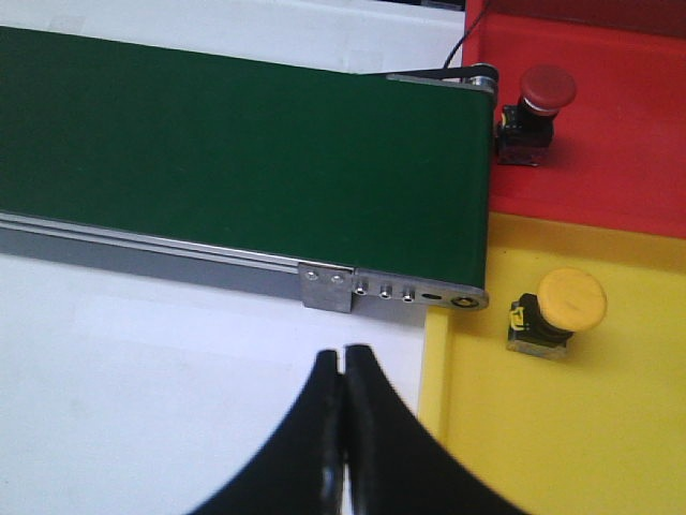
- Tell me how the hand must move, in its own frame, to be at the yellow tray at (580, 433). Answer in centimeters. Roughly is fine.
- It's 15 cm right, 16 cm down and 17 cm forward.
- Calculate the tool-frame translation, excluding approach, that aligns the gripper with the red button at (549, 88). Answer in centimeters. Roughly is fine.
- To center the red button at (549, 88) on the tool axis, the gripper moves 14 cm right and 4 cm up.
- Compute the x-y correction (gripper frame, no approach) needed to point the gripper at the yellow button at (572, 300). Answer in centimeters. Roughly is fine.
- It's 13 cm right and 6 cm down.
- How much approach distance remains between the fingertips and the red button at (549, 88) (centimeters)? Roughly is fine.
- 28 cm in the pointing direction.
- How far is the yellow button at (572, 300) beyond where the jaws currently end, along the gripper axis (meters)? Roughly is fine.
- It's 0.17 m.
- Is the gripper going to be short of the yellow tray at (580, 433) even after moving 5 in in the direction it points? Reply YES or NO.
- YES
